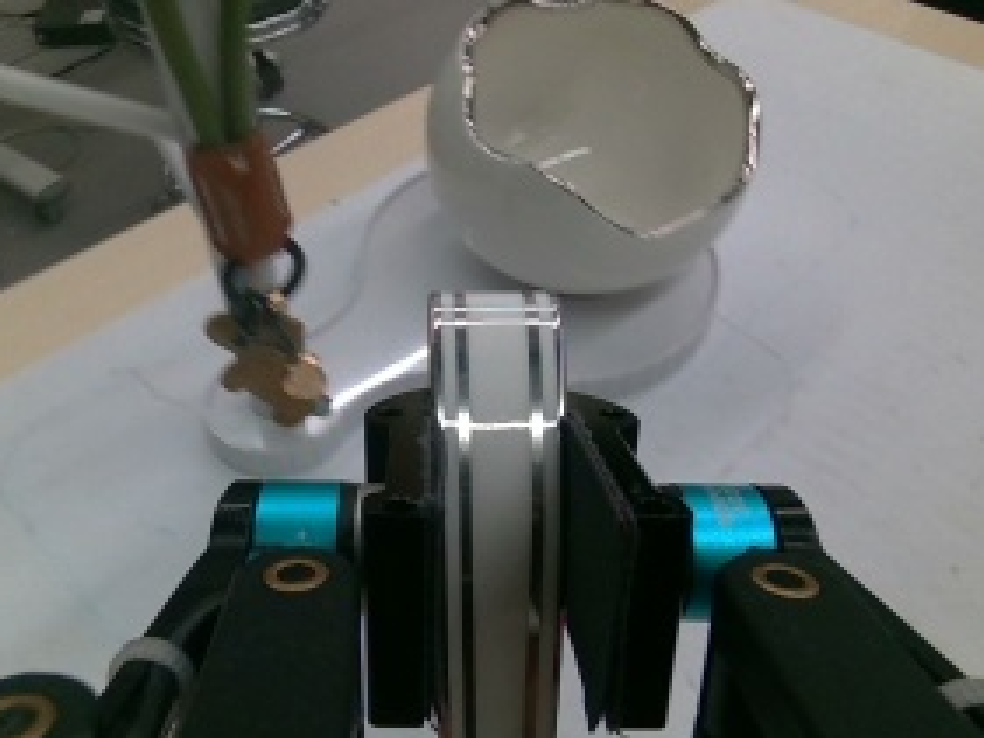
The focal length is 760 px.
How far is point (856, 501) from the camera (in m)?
0.29
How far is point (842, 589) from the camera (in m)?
0.07
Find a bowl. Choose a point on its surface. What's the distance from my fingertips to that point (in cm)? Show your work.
Where the fingertips would meet: at (485, 470), depth ≈ 11.4 cm
Bowl: at (593, 117), depth ≈ 35.2 cm
Ahead = object depth − fingertip depth = 35.2 − 11.4 = 23.8 cm
Right of the fingertips ≈ 7.1 cm
Down from the fingertips ≈ -14.8 cm
Straight-line distance = √(ahead² + right² + down²) = √(23.8² + 7.1² + (-14.8)²) = 28.9 cm
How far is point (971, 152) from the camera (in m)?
0.44
